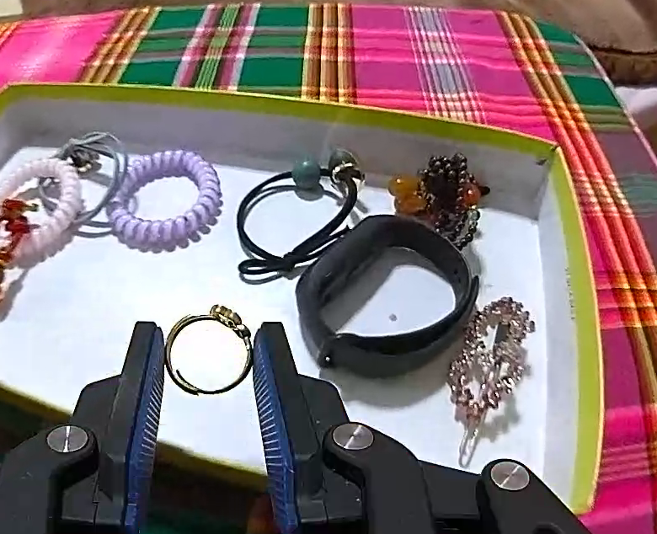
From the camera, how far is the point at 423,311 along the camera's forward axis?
0.192m

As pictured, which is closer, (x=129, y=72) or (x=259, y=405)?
(x=259, y=405)

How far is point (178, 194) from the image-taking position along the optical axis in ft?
0.724

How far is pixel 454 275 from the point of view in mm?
195

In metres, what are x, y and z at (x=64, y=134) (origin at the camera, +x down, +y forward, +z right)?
(-0.070, 0.242, -0.138)

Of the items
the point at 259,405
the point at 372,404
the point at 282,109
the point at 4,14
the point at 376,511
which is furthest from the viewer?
the point at 4,14

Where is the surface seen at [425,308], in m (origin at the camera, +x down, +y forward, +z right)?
(0.016, 0.193, 0.037)

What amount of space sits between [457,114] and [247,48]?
140mm

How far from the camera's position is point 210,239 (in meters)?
0.208

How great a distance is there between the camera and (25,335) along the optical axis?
0.573ft

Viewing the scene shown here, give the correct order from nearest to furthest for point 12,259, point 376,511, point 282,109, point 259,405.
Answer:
point 376,511 < point 259,405 < point 12,259 < point 282,109

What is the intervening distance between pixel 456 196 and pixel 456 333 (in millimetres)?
56

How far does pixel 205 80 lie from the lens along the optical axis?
28.5 cm

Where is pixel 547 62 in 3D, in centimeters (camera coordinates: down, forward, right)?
(-13.0, 31.2, 15.6)

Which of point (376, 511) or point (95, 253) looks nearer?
point (376, 511)

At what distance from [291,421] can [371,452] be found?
1.5 centimetres

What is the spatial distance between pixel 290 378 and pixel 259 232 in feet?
0.384

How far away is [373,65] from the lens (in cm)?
29.7

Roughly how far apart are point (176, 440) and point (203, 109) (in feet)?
0.481

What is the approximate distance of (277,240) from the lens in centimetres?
20.8

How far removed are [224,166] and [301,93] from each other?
7.5 centimetres

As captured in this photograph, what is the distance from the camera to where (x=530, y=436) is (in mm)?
165

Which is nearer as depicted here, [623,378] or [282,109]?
[623,378]
